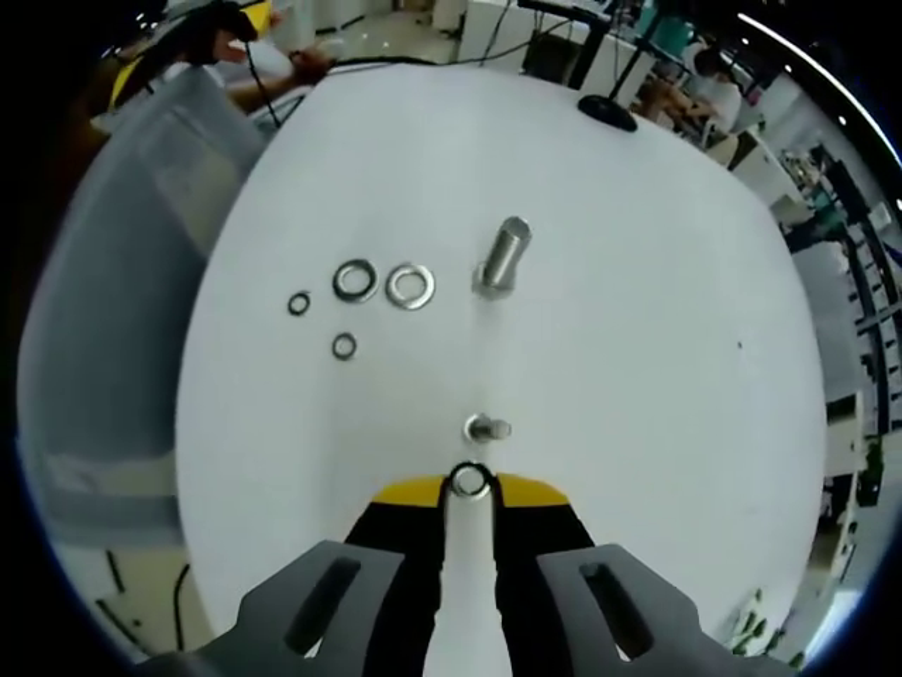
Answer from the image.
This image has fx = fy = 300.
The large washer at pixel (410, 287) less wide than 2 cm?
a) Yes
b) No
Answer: b) No
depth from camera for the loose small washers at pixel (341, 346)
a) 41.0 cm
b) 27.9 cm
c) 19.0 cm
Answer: c) 19.0 cm
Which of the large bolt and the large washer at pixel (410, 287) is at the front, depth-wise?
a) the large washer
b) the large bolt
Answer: b) the large bolt
